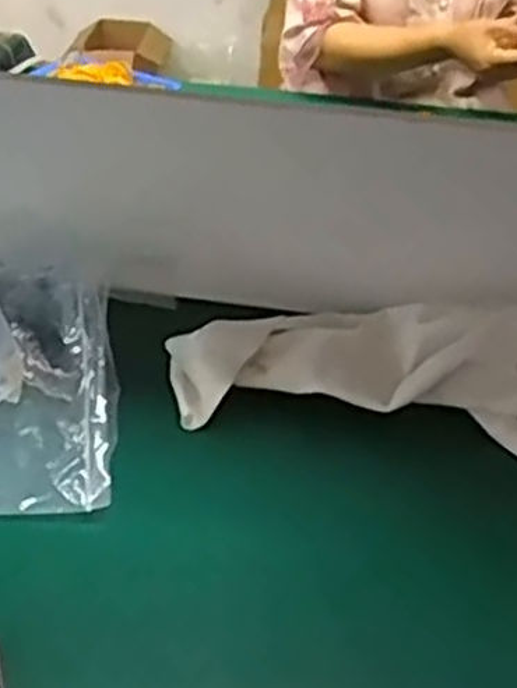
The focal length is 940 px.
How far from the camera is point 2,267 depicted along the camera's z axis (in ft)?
2.980

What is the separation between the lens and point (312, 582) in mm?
810

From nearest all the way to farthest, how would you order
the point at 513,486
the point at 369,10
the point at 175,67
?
the point at 513,486 → the point at 369,10 → the point at 175,67

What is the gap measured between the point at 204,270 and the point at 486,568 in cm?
37.9

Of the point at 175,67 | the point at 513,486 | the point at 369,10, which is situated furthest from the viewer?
the point at 175,67

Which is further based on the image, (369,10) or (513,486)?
(369,10)

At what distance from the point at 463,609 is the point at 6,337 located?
1.430 feet

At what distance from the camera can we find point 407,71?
4.542 feet

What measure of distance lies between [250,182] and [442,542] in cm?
36.4

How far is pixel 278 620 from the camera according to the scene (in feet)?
2.697

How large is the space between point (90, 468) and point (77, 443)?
0.079ft

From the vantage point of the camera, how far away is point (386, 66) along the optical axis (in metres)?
1.373

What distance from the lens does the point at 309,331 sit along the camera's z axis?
852mm

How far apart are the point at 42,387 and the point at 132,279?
171 millimetres

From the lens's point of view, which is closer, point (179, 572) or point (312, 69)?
point (179, 572)

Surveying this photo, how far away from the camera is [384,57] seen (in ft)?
4.425

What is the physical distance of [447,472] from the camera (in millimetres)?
814

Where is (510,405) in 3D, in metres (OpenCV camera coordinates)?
(0.221, 0.052, 0.847)

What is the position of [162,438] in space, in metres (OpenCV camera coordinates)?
(-0.083, 0.081, 0.822)

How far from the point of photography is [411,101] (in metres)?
1.486

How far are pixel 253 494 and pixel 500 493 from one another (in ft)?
0.673

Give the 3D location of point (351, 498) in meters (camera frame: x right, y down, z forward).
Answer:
(0.077, 0.129, 0.813)

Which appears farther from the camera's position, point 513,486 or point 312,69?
point 312,69
